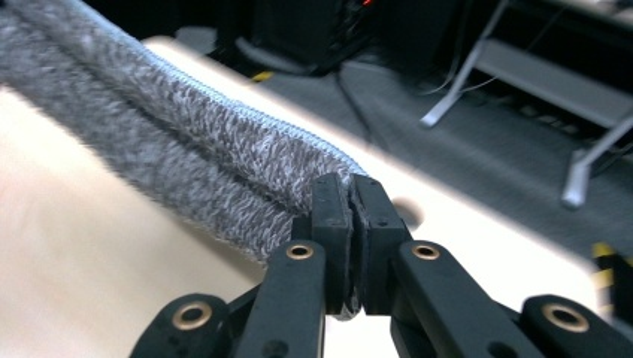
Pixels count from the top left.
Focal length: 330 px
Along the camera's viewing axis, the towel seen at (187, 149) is 16.3 cm out.
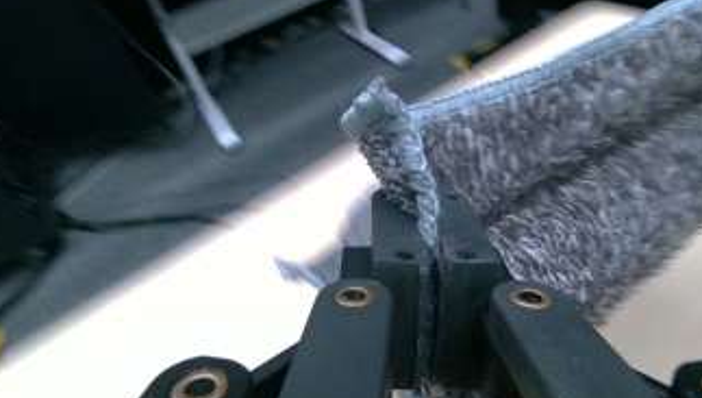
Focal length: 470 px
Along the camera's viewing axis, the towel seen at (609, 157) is 14.0 cm out.
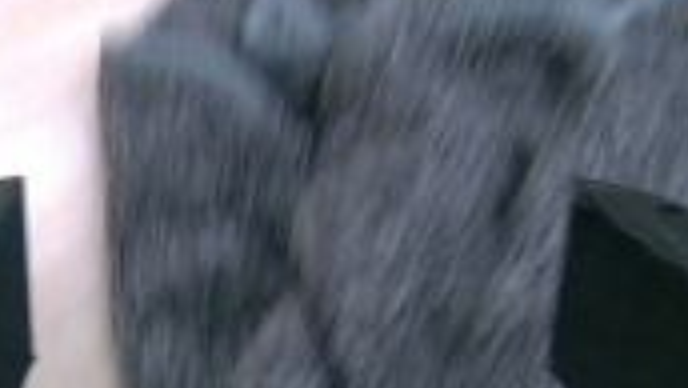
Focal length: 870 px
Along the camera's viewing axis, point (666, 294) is 8.7 cm out.
